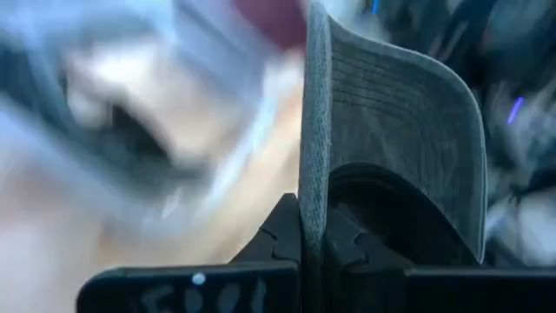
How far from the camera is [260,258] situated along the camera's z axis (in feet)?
0.200

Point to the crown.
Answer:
(400, 209)

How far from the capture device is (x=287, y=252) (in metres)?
0.064

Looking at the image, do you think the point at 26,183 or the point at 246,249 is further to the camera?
the point at 26,183

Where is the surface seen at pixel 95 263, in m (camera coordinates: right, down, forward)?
(-0.205, 0.115, 0.307)

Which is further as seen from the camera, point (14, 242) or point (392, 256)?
point (14, 242)

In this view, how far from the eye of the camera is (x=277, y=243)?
0.222 ft

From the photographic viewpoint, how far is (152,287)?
0.035 meters

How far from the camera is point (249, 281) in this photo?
35mm

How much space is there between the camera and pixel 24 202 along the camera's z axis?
0.986 feet

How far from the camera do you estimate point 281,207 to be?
0.093 meters

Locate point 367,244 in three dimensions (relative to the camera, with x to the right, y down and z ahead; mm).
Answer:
(21, 21, 69)

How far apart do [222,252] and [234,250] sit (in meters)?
0.018

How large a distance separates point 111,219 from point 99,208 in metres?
0.020

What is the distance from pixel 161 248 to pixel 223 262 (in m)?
0.086

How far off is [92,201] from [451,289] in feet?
1.290

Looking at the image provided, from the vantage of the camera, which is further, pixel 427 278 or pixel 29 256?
pixel 29 256

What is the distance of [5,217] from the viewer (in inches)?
11.25
